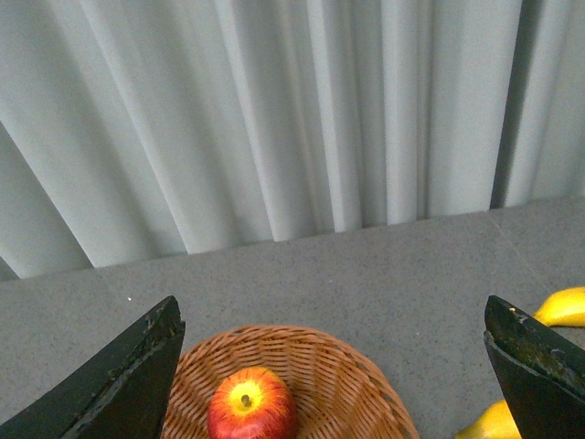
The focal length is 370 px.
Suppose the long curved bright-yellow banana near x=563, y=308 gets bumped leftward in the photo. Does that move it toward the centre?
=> Yes.
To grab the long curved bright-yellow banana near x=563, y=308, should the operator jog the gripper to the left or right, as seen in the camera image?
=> Right.
